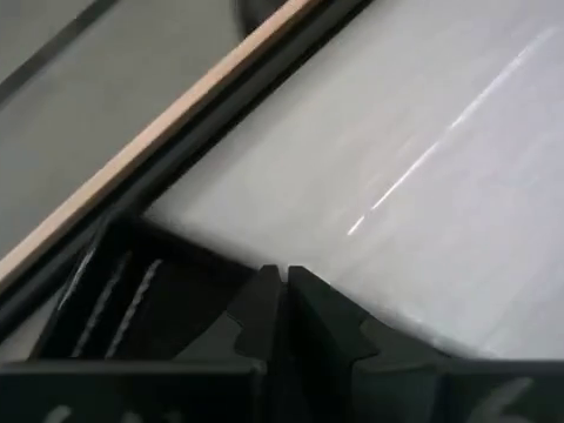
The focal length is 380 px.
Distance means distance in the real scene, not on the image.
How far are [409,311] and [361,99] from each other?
135 millimetres

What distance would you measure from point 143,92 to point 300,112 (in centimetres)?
111.6

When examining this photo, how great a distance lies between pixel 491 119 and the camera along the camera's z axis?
0.242 m

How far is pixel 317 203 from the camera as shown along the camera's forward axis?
230 millimetres

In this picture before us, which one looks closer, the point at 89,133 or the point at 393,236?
the point at 393,236

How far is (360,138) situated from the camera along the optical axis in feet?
0.799

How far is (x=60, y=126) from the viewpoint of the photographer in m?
1.200

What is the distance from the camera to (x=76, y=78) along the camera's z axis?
125.7 centimetres

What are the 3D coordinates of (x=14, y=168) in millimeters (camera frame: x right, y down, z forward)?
(-870, -140, 1160)

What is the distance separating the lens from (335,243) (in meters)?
0.221

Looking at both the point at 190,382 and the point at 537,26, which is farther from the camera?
the point at 537,26

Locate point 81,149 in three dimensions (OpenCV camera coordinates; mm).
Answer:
(-640, -197, 1162)

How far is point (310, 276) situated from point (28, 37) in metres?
1.714

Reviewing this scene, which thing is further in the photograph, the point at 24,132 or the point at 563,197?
the point at 24,132

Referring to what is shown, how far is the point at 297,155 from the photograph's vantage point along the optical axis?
24.1cm

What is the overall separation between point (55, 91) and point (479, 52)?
1.380 meters

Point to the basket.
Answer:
[122, 299]

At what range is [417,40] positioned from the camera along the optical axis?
0.266 meters
